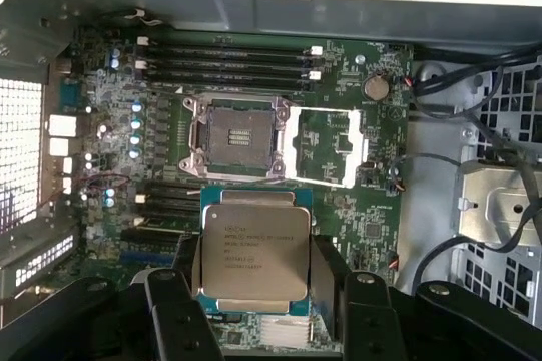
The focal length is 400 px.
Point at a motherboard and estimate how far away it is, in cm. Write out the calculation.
Position in the image: (189, 110)
Edges: (81, 154), (389, 174)
Span in the image = √((389 - 81)² + (174 - 154)²) = 309 px
True span ≈ 27.5 cm
Depth = focal length · true span / span in the image = 400 · 27.5 / 309 = 35.6 cm
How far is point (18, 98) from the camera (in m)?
0.294
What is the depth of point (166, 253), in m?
0.361
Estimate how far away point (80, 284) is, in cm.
10.3
